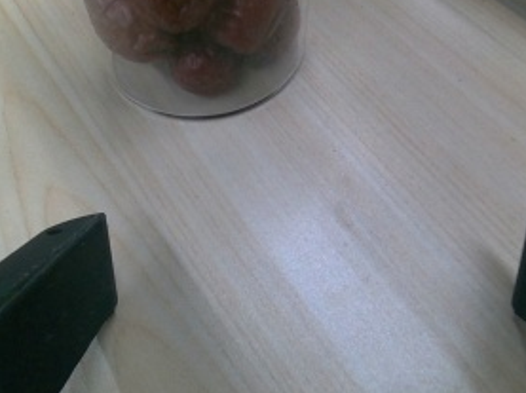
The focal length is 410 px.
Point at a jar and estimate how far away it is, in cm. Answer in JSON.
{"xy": [200, 33], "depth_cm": 10.0}
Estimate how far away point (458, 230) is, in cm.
10.5
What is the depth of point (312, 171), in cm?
11.2
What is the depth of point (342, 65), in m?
0.130
